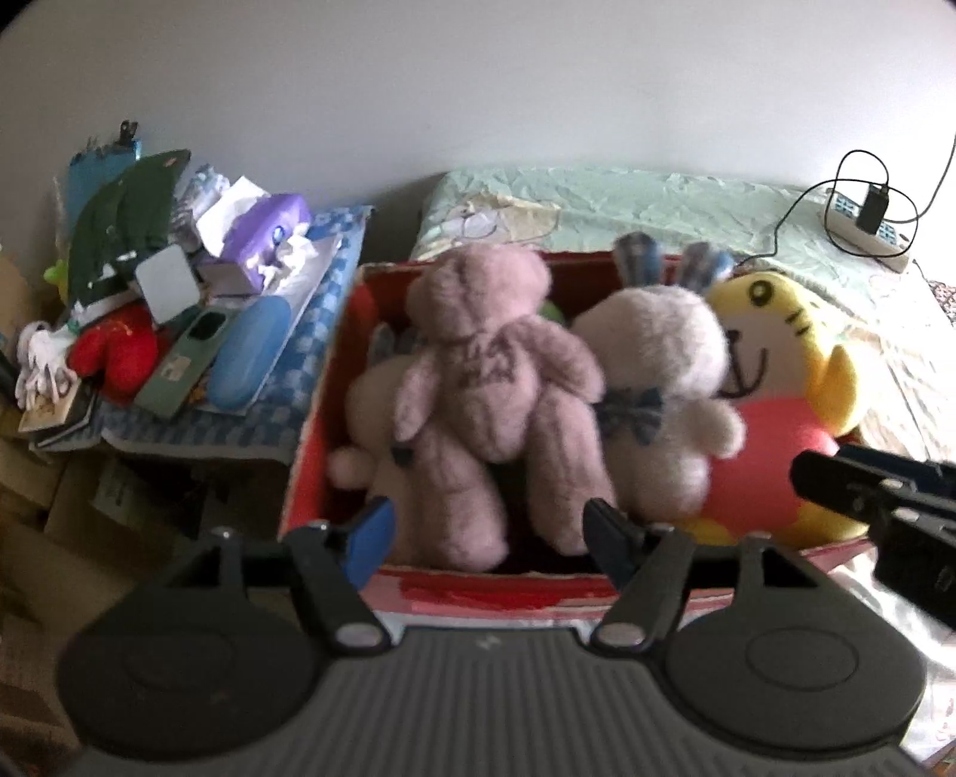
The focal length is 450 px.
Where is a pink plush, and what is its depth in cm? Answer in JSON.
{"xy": [502, 384], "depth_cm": 18.9}
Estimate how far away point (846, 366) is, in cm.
17.1
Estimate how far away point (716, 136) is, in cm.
52.9
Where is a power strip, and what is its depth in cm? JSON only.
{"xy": [841, 211], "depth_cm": 47.4}
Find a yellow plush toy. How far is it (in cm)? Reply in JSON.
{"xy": [794, 381], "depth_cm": 19.0}
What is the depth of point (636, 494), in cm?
19.8
